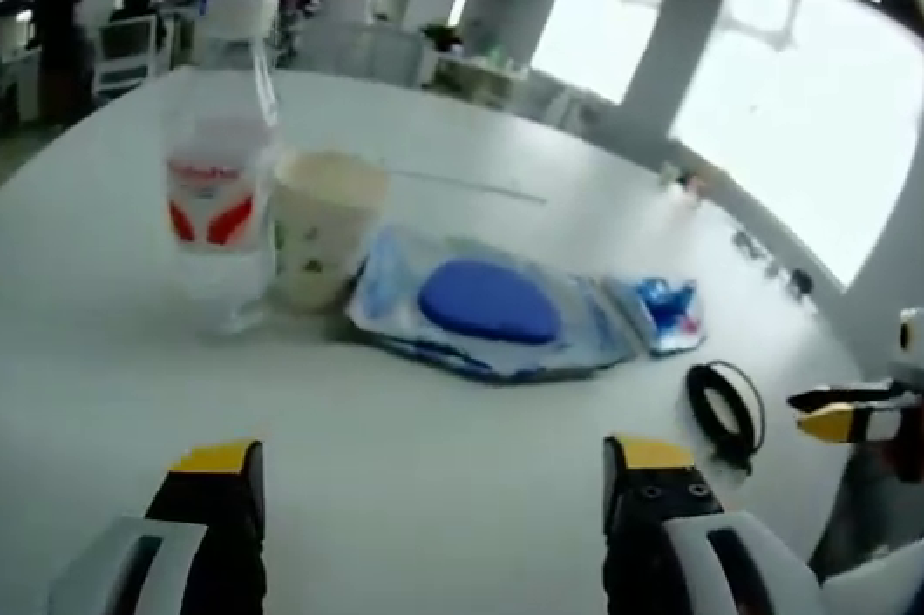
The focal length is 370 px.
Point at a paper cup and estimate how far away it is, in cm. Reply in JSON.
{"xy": [326, 213], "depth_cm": 18.1}
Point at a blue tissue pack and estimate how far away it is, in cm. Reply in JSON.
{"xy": [469, 309], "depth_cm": 25.5}
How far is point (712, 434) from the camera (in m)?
0.227
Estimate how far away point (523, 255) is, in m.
0.362
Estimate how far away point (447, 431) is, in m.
0.192
